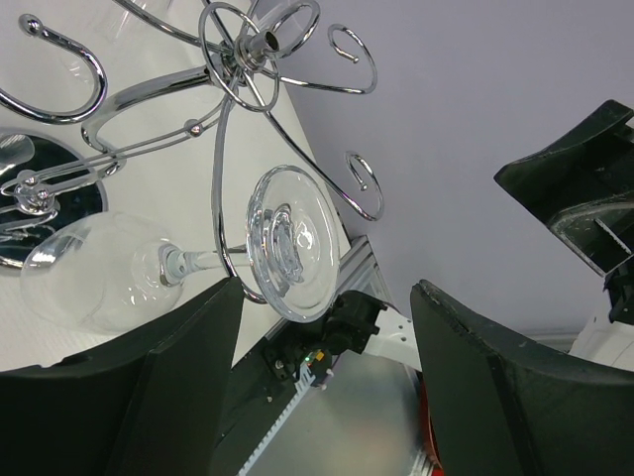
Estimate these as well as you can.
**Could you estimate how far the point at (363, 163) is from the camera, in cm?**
79.0 centimeters

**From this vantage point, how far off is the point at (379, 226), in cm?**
87.1 centimeters

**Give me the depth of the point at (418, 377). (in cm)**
98.1 centimeters

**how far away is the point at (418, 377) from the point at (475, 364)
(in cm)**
97.7 centimeters

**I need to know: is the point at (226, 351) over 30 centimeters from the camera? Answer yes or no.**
No

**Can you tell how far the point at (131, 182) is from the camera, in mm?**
476 millimeters

